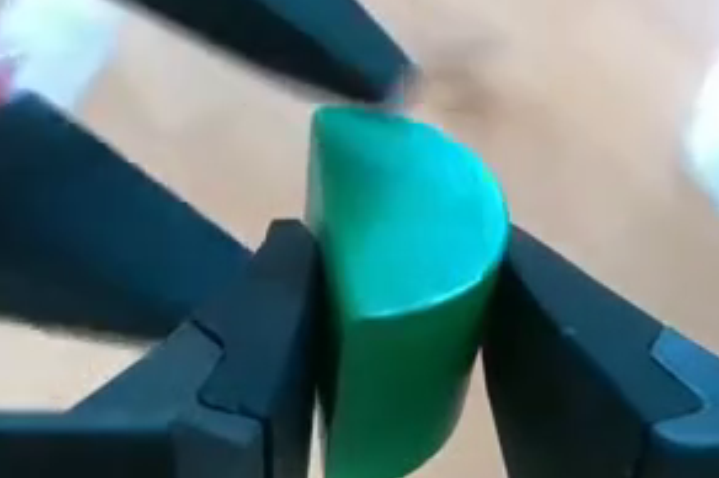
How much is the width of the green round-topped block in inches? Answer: 0.7
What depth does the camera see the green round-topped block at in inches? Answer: 3.3
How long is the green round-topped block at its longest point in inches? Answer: 1.7
